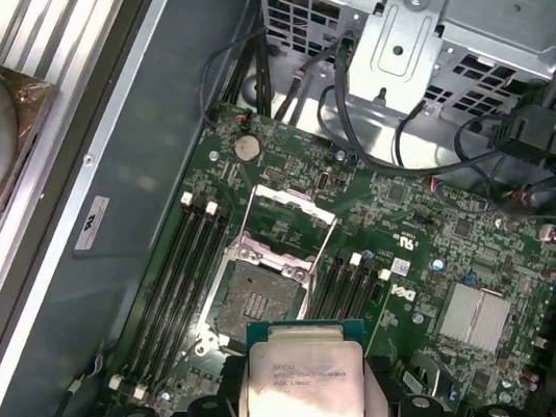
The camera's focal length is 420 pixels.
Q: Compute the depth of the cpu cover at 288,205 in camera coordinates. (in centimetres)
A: The cpu cover at 288,205 sits about 32.7 cm away.
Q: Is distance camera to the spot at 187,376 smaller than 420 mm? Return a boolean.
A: True
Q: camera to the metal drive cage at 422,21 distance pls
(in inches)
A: It's roughly 9.9 in from the lens.
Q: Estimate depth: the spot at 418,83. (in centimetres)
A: Estimated at 25.0 cm.
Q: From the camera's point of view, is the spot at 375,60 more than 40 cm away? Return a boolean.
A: False
